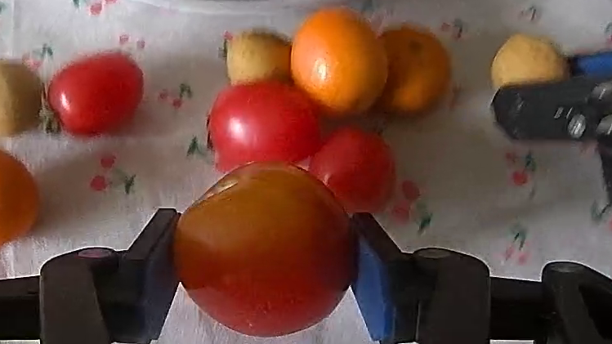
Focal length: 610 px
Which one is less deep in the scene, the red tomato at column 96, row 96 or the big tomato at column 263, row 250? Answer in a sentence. Out of the red tomato at column 96, row 96 and the big tomato at column 263, row 250, closest to the camera is the big tomato.
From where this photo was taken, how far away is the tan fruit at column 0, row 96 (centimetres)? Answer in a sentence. The tan fruit at column 0, row 96 has a depth from the camera of 18.5 centimetres.
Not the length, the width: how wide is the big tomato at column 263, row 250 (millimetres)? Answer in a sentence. Side to side, the width of the big tomato at column 263, row 250 is about 38 millimetres.
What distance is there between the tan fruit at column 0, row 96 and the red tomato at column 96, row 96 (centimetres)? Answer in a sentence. The direct distance between the tan fruit at column 0, row 96 and the red tomato at column 96, row 96 works out to 3.2 centimetres.
